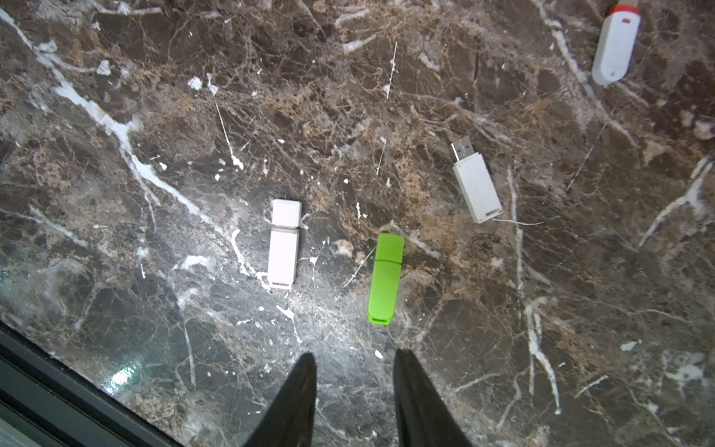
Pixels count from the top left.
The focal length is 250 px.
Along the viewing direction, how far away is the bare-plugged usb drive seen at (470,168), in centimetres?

The depth is 16.6 centimetres.

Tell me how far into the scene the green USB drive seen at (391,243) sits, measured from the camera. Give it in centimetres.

The camera is 17.0 centimetres from the green USB drive seen at (391,243).

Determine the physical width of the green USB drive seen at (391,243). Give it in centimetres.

Approximately 1.8 centimetres.

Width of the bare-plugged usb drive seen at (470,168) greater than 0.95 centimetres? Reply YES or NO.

YES

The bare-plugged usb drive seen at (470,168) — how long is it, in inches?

2.1 inches end to end.

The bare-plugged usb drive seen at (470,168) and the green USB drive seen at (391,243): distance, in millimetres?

roughly 70 millimetres

